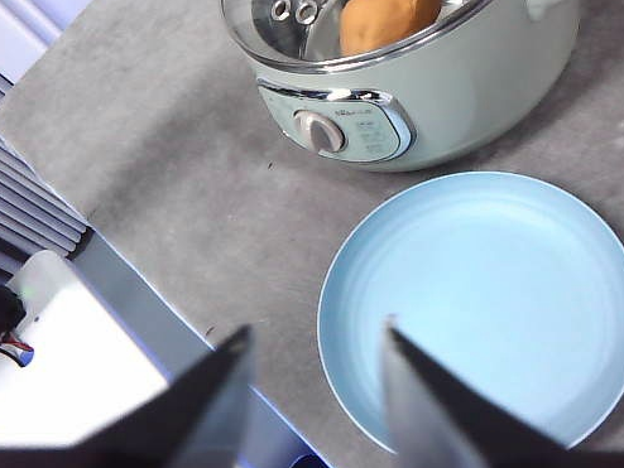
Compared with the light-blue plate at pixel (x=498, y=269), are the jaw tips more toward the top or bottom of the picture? bottom
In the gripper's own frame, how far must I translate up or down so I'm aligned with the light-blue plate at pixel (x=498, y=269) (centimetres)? down: 9.1
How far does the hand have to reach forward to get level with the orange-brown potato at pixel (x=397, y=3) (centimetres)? 31.5
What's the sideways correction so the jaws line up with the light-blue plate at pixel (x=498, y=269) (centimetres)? right: 12.1
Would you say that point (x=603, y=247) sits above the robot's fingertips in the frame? yes
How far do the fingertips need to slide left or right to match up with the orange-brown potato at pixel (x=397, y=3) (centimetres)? right: 5.6
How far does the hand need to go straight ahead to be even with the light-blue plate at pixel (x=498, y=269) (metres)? 0.231
